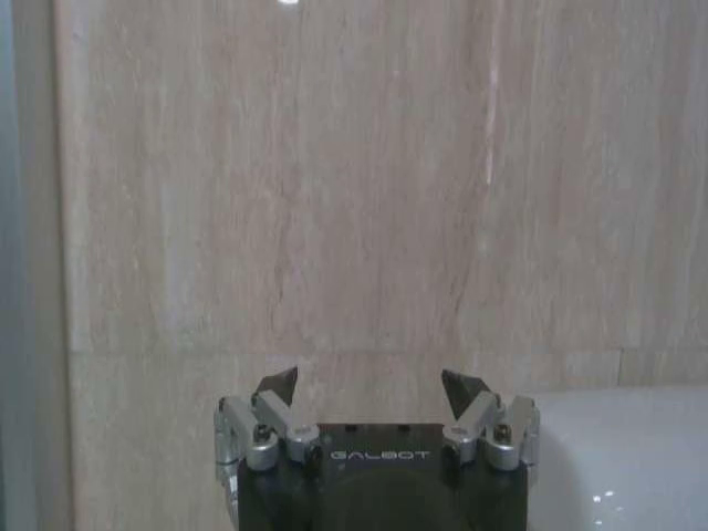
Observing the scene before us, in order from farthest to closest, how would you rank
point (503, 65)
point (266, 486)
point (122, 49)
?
point (503, 65) > point (122, 49) > point (266, 486)

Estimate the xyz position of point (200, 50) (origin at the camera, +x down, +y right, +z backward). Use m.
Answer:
(-0.150, -0.142, -0.318)

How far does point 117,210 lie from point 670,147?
0.58 metres

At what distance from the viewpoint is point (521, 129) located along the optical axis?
1.209 feet

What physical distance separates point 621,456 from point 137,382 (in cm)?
38.2

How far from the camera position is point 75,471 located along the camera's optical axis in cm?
31.4

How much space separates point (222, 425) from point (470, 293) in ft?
0.92

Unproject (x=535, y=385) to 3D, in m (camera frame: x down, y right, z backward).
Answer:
(0.093, 0.195, -0.390)

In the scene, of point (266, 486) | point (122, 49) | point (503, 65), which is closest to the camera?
point (266, 486)

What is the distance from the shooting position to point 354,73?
0.34 meters

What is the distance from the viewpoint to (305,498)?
112mm

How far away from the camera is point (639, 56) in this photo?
1.270 feet

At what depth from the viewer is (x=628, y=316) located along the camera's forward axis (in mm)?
406

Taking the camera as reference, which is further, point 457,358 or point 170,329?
point 457,358

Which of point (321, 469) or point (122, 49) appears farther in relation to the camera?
point (122, 49)

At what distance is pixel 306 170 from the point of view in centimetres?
33.6

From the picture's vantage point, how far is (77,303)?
0.31 meters

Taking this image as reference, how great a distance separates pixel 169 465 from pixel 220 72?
0.27 metres

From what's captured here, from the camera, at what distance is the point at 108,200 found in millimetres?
311

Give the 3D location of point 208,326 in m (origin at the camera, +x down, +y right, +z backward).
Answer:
(0.037, -0.138, -0.327)

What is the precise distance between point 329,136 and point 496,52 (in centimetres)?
18.4

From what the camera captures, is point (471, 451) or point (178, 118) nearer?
point (471, 451)

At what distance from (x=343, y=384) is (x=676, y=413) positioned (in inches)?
11.22
